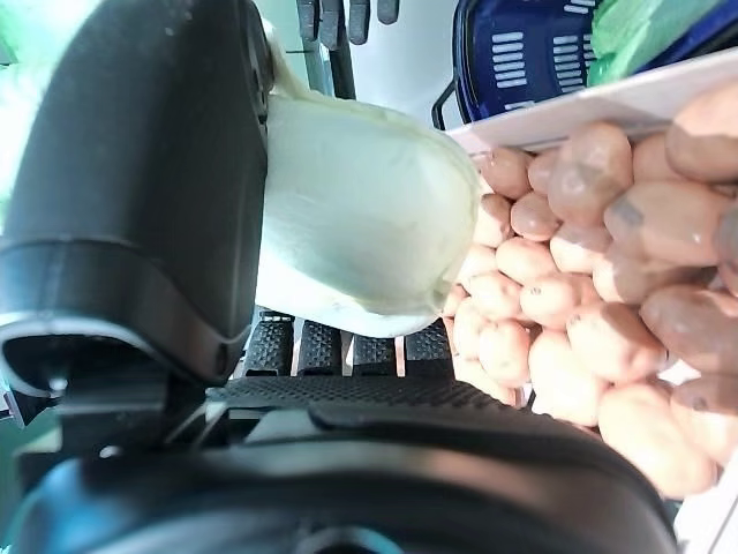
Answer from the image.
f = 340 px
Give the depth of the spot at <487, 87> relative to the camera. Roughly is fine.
21 inches
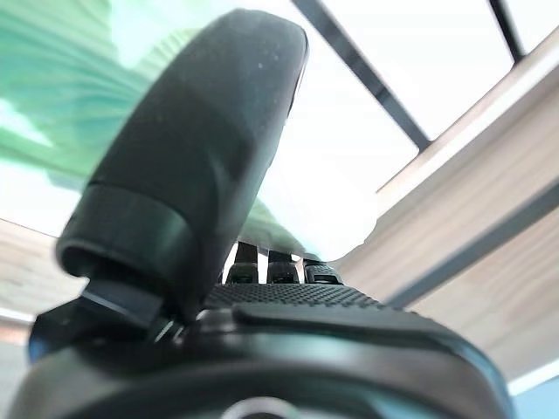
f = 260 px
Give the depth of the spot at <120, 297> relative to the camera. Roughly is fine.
2 inches
